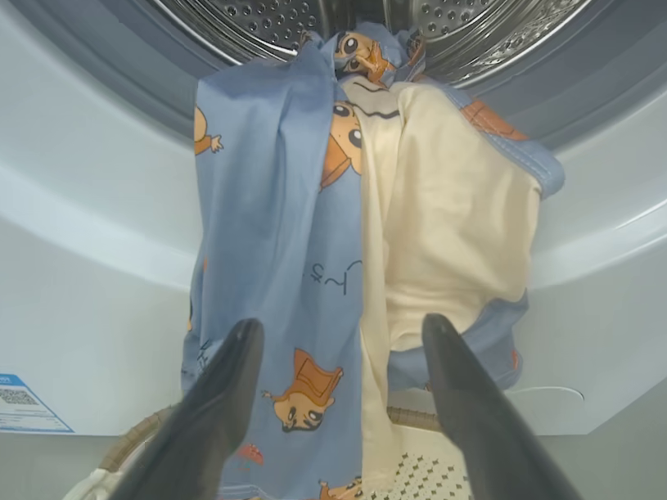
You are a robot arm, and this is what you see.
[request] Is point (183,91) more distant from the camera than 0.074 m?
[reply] Yes.
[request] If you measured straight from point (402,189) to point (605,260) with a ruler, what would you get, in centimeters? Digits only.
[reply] 12.6
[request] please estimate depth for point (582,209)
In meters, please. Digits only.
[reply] 0.205
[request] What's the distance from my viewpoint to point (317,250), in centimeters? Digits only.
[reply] 18.0
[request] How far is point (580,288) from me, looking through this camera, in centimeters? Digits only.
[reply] 22.8
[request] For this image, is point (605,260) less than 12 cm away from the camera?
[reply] No.
